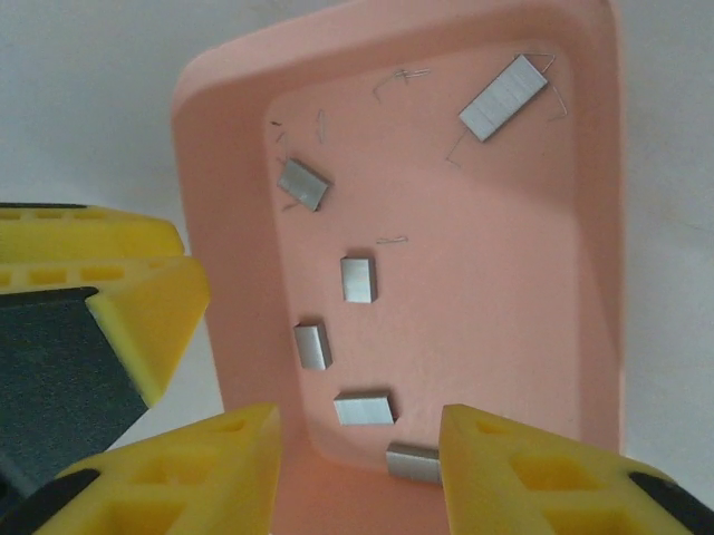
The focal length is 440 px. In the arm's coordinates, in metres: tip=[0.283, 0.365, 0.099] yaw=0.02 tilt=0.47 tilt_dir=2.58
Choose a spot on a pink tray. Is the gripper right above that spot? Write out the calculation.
Pink tray: pixel (494, 317)
Going straight down, the gripper lands at: (443, 313)
Offset right in the picture ≈ 0.019 m
Offset up in the picture ≈ 0.001 m
Picture right, in the arm's axes = (cos(yaw), sin(yaw)) = (cos(0.02), sin(0.02)) = (1.000, 0.020)
Picture up, in the arm's axes = (-sin(yaw), cos(yaw)) = (-0.020, 1.000)
Move = offset right · picture right + offset up · picture up = 0.019 · (1.000, 0.020) + 0.001 · (-0.020, 1.000) = (0.019, 0.001) m
Target = tip + move = (0.283, 0.365) + (0.019, 0.001) = (0.302, 0.366) m
Distance to move = √(0.019² + 0.001²) = 0.019 m
Lined up (within 0.02 m)? 0.019 < 0.02, so yes
